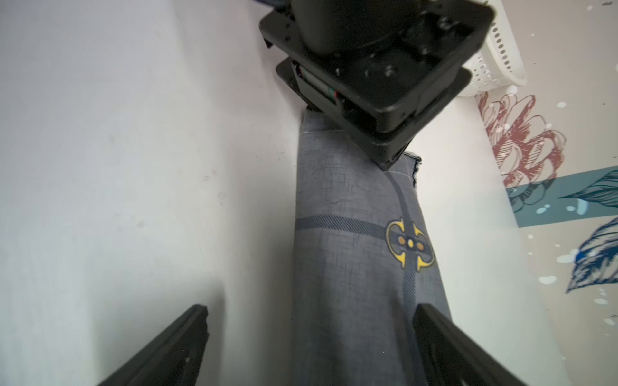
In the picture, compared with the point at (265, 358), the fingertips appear higher.
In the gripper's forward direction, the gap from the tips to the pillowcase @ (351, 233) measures 41 mm.
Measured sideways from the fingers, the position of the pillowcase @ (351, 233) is 24 mm right.
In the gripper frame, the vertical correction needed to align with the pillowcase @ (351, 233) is 10 mm up.
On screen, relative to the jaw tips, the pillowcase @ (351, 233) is higher.
